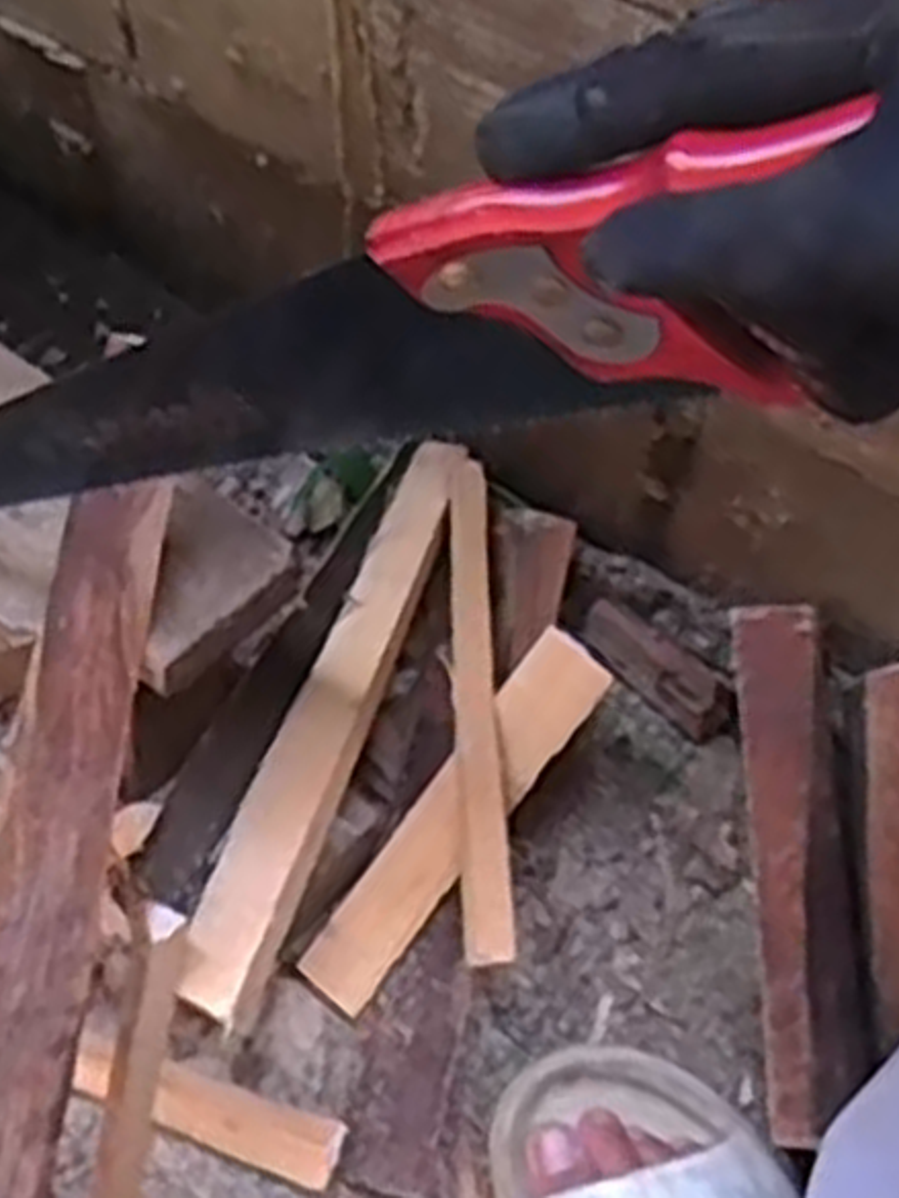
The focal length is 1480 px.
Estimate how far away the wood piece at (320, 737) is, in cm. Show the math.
Edges: (431, 444), (205, 1015)
Real size ≈ 29.5 cm
Size in the image = √((431 - 205)² + (1015 - 444)²) = 614 px
Distance from the camera = focal length × real size / size in the image = 1480 × 29.5 / 614 = 71.1 cm
